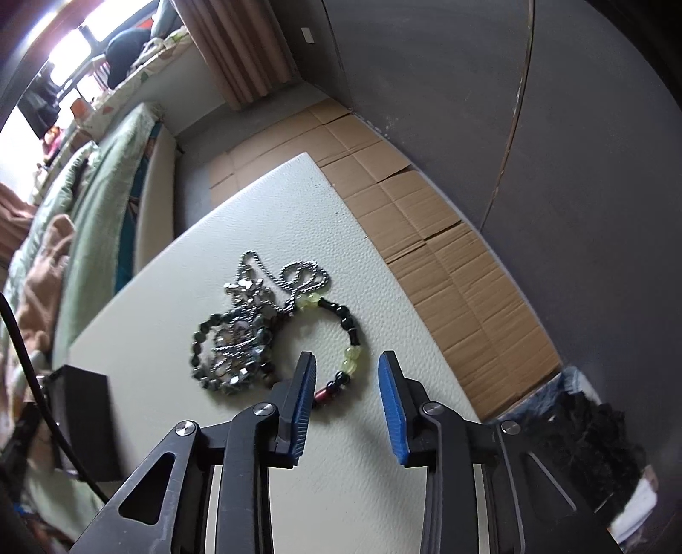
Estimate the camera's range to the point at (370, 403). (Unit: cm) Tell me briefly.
The range from the camera to the point at (370, 403) is 12.7 centimetres.

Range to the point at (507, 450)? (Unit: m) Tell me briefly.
Along the camera's viewing axis, the point at (507, 450) is 0.052 metres out.

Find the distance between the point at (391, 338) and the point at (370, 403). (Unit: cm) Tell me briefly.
Straight-line distance, the point at (391, 338) to the point at (370, 403): 3.6 centimetres.

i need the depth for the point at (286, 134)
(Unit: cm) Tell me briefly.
The camera sees the point at (286, 134) at a depth of 95.2 centimetres.

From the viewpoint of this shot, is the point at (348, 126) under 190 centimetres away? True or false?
true

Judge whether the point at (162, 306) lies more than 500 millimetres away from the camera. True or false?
false

